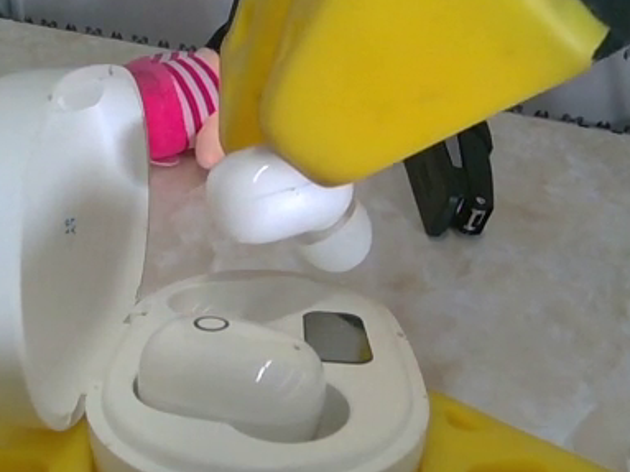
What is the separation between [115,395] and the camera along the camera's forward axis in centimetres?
6.9

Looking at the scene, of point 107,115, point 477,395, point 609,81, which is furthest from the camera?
point 609,81

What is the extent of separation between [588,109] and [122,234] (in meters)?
0.65

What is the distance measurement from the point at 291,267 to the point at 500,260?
131mm

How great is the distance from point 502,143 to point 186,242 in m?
0.29

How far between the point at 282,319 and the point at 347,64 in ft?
0.12

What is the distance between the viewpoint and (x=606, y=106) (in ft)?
2.16

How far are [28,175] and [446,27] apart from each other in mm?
48

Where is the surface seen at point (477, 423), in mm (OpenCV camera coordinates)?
(19, 22, 82)

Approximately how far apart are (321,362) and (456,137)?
43.2 centimetres

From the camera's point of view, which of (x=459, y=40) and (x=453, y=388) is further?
(x=453, y=388)

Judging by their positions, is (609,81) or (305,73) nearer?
(305,73)

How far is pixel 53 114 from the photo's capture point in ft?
0.21

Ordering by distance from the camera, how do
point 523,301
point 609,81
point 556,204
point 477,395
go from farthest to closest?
point 609,81
point 556,204
point 523,301
point 477,395

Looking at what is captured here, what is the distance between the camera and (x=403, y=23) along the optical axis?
0.243ft

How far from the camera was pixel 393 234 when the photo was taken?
420 millimetres

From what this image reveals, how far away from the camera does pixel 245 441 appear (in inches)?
2.49

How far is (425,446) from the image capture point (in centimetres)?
7.3

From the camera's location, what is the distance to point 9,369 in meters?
0.06

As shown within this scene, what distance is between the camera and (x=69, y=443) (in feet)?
0.23

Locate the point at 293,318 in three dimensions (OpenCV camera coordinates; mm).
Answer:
(-3, 11, 91)

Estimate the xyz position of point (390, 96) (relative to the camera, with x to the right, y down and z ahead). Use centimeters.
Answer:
(0.9, -1.7, 7.9)

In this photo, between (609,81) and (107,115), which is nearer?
(107,115)
